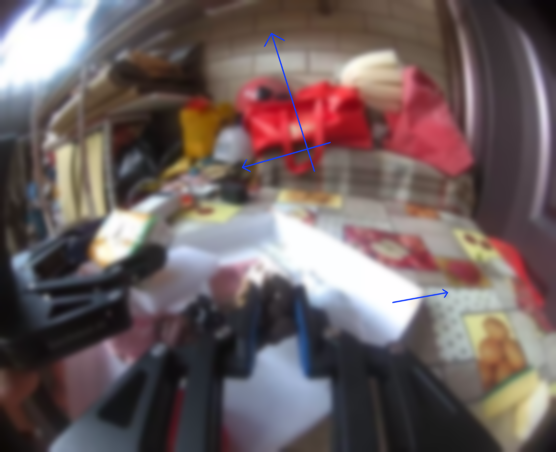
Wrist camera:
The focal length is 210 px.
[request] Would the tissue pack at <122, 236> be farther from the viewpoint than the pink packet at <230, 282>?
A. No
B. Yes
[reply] A
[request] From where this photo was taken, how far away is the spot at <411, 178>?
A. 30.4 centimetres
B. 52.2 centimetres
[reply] B
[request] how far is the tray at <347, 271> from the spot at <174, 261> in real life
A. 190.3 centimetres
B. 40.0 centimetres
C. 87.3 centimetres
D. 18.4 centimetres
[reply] D
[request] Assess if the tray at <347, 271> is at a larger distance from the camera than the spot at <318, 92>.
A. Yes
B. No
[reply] B
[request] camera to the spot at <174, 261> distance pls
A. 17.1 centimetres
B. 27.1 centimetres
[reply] A
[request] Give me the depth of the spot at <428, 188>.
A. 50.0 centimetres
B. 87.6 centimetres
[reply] A
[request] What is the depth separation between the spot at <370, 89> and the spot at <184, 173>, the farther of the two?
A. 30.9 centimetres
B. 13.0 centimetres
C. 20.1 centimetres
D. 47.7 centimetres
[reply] A
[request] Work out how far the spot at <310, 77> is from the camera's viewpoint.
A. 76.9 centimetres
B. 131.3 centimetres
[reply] A
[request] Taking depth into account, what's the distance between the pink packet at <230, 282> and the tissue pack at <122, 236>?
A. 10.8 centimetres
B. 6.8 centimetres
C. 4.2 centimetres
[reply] A
